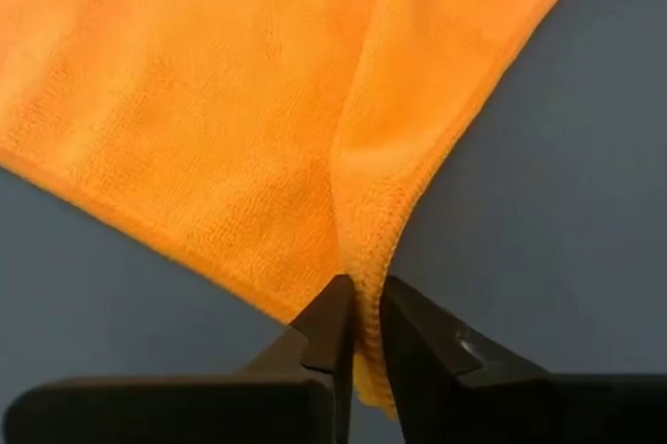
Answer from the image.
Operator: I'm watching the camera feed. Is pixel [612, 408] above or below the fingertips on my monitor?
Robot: In the picture, pixel [612, 408] is below the fingertips.
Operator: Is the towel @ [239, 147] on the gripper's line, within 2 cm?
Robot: no
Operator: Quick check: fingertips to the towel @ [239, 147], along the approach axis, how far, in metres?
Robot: The towel @ [239, 147] is 0.043 m ahead.
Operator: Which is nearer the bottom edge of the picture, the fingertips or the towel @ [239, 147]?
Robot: The fingertips are closer to the bottom edge than the towel @ [239, 147].
